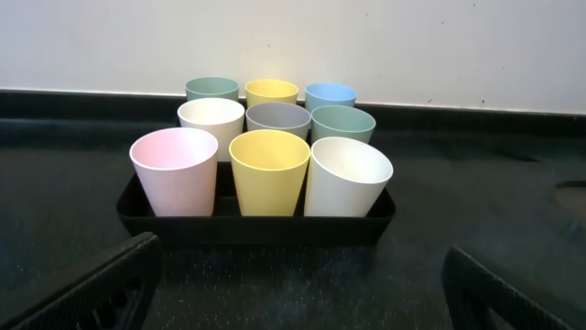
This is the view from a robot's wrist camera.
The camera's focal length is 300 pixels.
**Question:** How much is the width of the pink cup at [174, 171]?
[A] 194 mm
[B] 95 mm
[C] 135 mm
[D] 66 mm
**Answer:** D

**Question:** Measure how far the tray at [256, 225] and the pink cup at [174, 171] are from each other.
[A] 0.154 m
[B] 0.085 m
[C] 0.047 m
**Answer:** B

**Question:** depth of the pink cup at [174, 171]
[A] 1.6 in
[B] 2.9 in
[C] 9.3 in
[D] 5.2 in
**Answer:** C

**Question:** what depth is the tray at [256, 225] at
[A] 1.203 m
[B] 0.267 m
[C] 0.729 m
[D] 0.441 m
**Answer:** B

